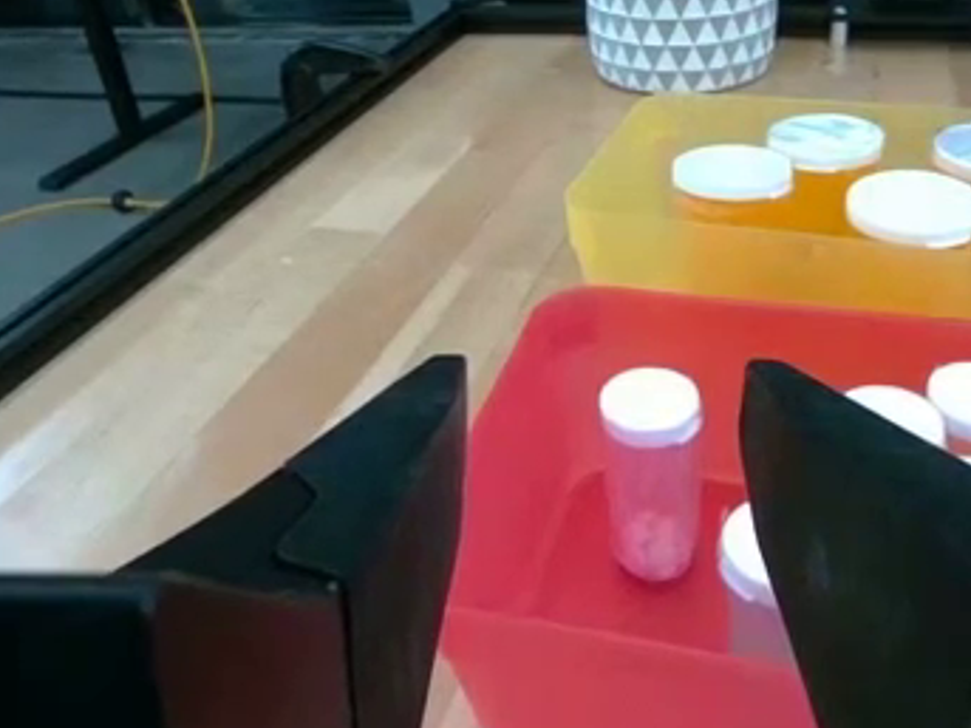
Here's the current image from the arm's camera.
- In this picture, the yellow bin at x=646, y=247 is left of the gripper or right? Tell me briefly.
- Looks like right.
- What forward distance along the tool axis separates the fingertips from the yellow bin? [centimeters] Tell me briefly.
- 21.8 cm along the approach axis.
